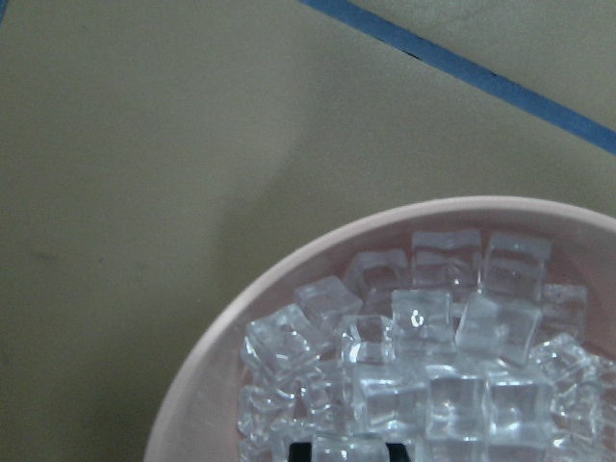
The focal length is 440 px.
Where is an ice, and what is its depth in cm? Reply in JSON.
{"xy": [516, 259], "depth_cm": 16.2}
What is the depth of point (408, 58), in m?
0.22
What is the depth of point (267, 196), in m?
0.22
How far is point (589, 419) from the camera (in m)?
0.17
